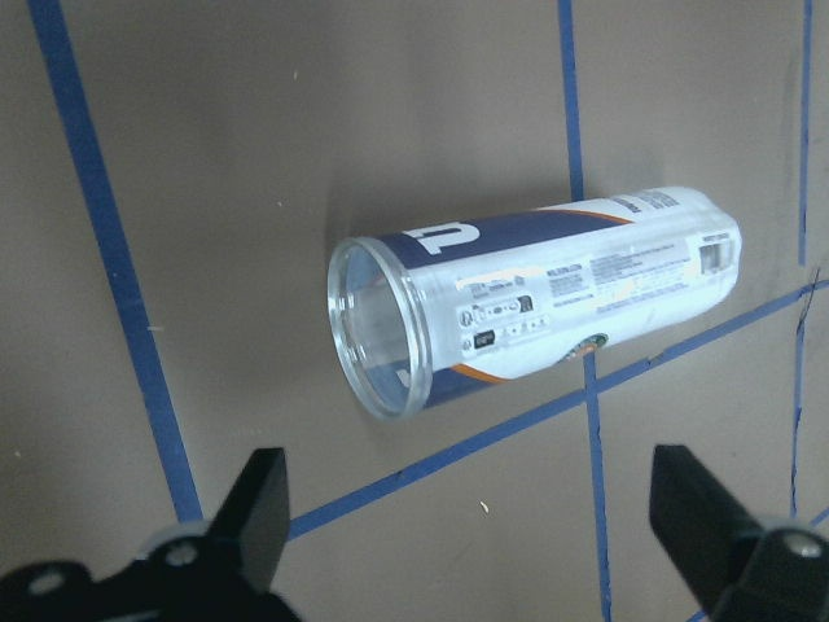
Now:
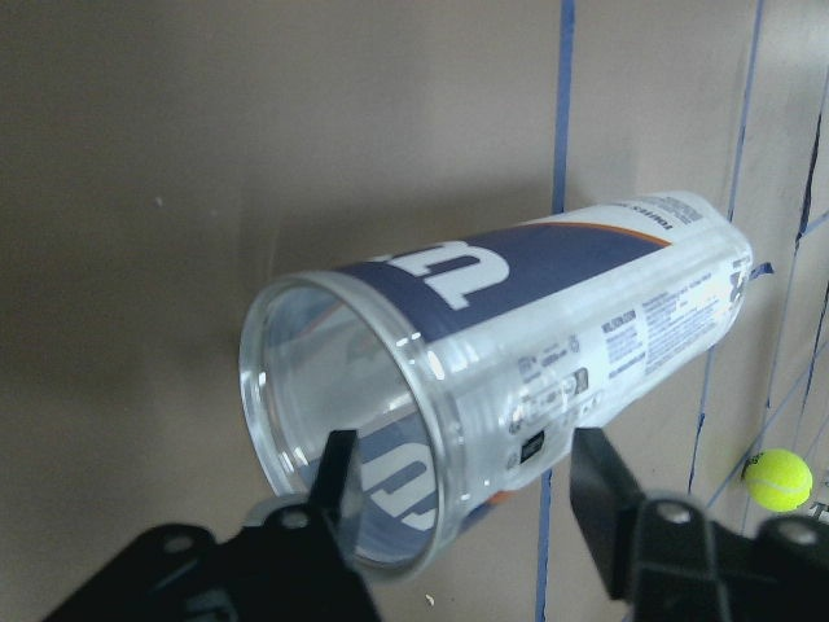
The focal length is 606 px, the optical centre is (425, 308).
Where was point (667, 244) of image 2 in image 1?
[629, 222]
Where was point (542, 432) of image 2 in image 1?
[491, 331]
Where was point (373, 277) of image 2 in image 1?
[388, 239]
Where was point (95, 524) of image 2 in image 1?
[245, 386]
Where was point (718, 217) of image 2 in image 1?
[701, 204]
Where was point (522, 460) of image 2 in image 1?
[476, 347]
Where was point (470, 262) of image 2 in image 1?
[454, 231]
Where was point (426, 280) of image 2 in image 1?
[419, 239]
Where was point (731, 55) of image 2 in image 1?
[774, 68]
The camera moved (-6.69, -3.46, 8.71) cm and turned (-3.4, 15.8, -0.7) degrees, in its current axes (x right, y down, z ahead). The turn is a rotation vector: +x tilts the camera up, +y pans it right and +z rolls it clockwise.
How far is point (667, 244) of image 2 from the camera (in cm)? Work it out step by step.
Same point in image 1: (629, 222)
Lens distortion: small
With the camera's turn undone = (629, 222) rotated by (3.4, -15.8, 0.7) degrees = (457, 192)
Shift in x = 457 - 667 = -210 px
Pixels from centre = 457 - 425 = 32 px
Depth = (focal length × move right - pixels from centre × move ahead) / shift = (606 × (-6.69) - 32 × 8.71) / (-210) = (-4054.14 - 278.72) / (-210) = -4332.86 / (-210) = 20.6 cm
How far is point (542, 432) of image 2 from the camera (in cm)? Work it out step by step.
Same point in image 1: (491, 331)
Lens distortion: small
With the camera's turn undone = (491, 331) rotated by (3.4, -15.8, 0.7) degrees = (323, 295)
Shift in x = 323 - 542 = -219 px
Pixels from centre = 323 - 425 = -102 px
Depth = (focal length × move right - pixels from centre × move ahead) / shift = (606 × (-6.69) - (-102) × 8.71) / (-219) = (-4054.14 - (-888.42)) / (-219) = -3165.72 / (-219) = 14.5 cm
